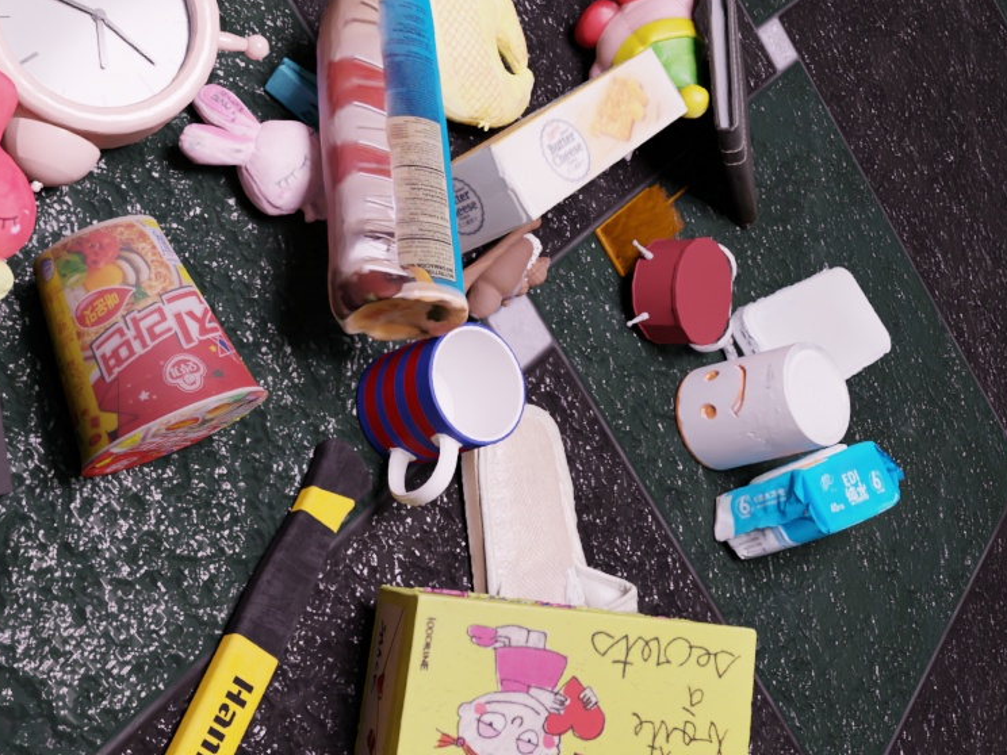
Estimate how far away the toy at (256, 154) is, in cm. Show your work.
Edges: (179, 137), (325, 205)
Actual size: about 9.8 cm
Size in pixels = sqrt((325 - 179)^2 + (205 - 137)^2) = 161 px
Focal length: about 1240 px
Depth = focal length * actual size / size in pixels = 1240 * 9.8 / 161 = 75.5 cm
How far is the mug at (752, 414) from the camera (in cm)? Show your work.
Edges: (678, 428), (848, 388)
Actual size: about 13.4 cm
Size in pixels = sqrt((848 - 678)^2 + (428 - 388)^2) = 175 px
Depth = focal length * actual size / size in pixels = 1240 * 13.4 / 175 = 94.9 cm
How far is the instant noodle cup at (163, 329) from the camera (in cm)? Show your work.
Edges: (89, 226), (181, 448)
Actual size: about 12.4 cm
Size in pixels = sqrt((181 - 89)^2 + (448 - 226)^2) = 240 px
Depth = focal length * actual size / size in pixels = 1240 * 12.4 / 240 = 64.1 cm
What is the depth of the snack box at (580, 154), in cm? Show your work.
Edges: (456, 212), (674, 84)
Actual size: about 17.8 cm
Size in pixels = sqrt((674 - 456)^2 + (212 - 84)^2) = 253 px
Depth = focal length * actual size / size in pixels = 1240 * 17.8 / 253 = 87.2 cm
